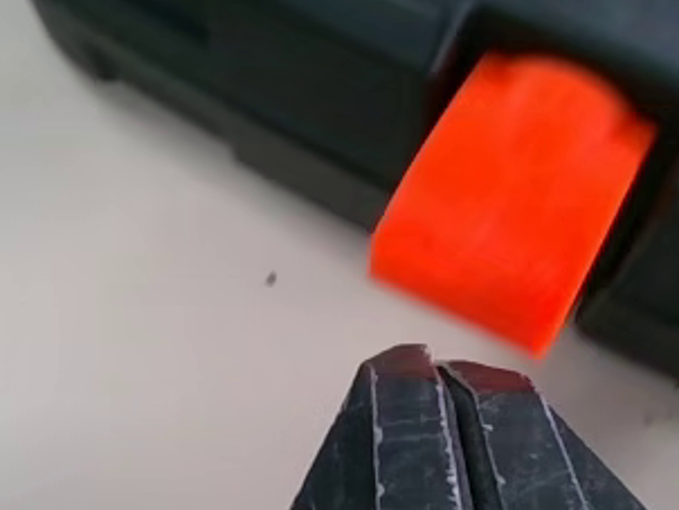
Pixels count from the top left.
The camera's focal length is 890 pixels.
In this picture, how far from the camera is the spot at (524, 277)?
11.0cm.
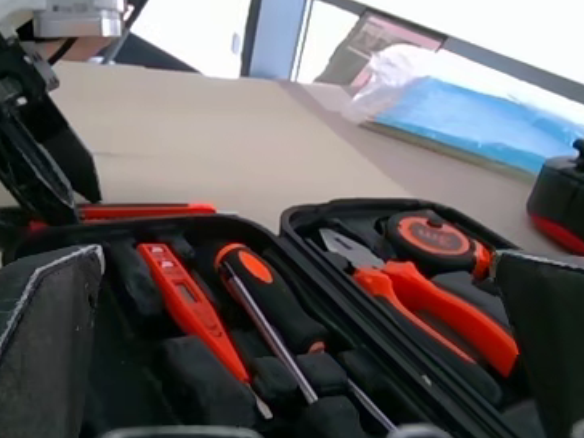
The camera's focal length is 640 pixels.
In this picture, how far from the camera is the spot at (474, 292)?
33.5cm.
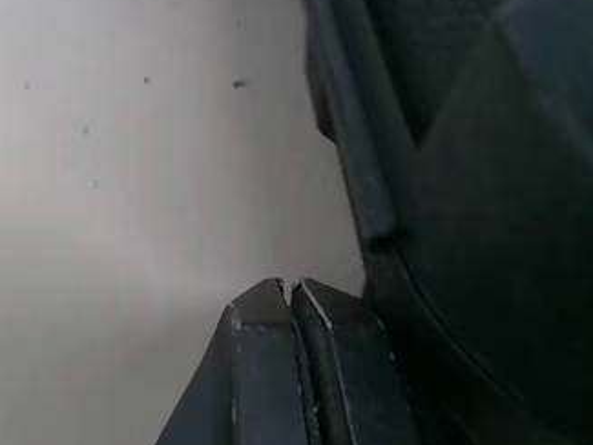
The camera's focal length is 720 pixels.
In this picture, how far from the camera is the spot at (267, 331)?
7.2cm.
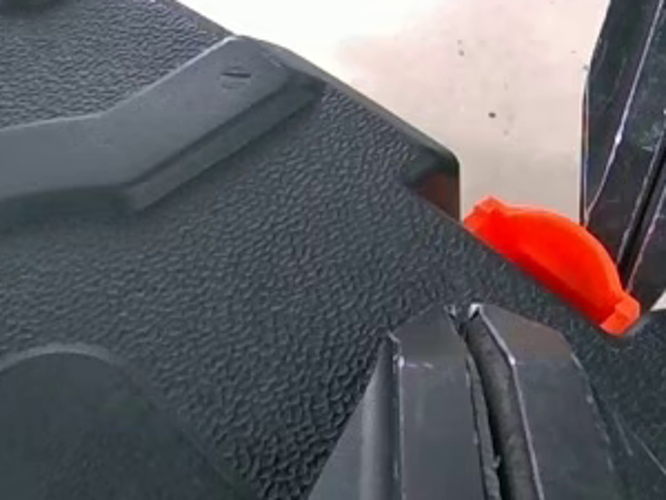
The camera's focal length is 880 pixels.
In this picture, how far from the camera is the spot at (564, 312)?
11.4cm.
